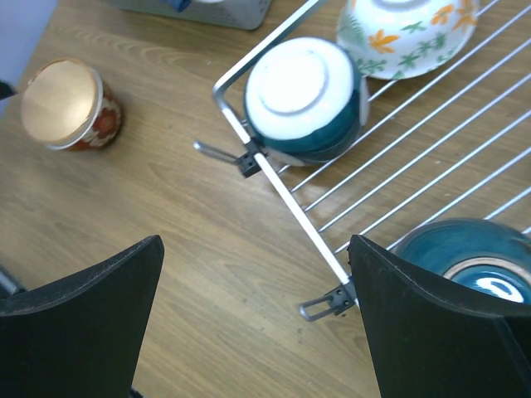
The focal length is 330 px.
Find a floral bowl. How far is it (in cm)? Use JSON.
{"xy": [395, 39], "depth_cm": 26.5}
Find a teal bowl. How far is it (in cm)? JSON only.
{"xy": [482, 254], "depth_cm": 19.4}
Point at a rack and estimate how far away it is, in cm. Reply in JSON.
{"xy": [340, 298], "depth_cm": 26.6}
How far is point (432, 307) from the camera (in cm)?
7.1
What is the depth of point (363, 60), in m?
0.297
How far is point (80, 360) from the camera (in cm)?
8.6
